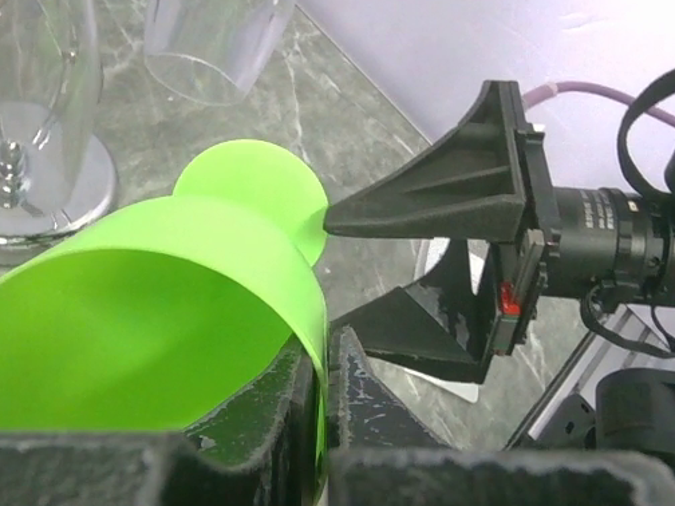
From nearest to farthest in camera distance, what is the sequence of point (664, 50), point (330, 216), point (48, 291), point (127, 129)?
point (48, 291)
point (330, 216)
point (127, 129)
point (664, 50)

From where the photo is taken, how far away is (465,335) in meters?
0.30

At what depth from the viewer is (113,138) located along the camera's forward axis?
0.49 m

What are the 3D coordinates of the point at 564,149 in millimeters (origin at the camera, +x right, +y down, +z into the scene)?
(257, -117, 650)

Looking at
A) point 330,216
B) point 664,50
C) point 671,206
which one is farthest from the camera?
point 664,50

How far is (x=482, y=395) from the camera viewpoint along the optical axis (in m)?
0.50

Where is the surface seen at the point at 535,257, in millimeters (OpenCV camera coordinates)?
(83, 2, 241)

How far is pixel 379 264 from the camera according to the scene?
0.54 m

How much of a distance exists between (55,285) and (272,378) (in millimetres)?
69

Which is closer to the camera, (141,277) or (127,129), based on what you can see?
(141,277)

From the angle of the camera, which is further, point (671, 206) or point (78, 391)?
point (671, 206)

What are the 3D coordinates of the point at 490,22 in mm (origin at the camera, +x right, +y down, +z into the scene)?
(172, -258, 650)

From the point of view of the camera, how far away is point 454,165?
0.26 metres

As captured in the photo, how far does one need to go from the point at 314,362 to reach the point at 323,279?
382 mm

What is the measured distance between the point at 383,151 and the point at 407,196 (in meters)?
0.41

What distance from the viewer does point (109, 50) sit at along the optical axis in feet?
1.81

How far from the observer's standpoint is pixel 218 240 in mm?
125

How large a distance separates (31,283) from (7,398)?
0.093 feet

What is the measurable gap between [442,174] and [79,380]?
167 mm

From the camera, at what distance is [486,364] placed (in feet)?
0.94

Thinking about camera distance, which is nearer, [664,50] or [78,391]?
[78,391]

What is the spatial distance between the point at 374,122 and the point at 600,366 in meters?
0.36

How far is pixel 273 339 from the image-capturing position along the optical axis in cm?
17.7
